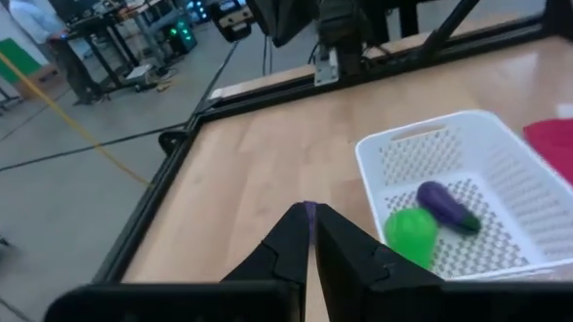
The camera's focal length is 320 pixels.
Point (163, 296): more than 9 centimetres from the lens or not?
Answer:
No.
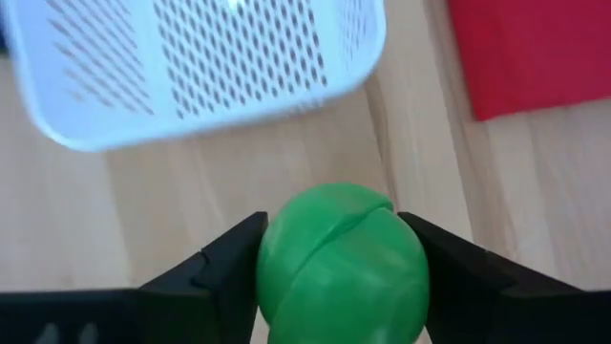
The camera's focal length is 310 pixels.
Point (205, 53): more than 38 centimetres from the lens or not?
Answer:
No.
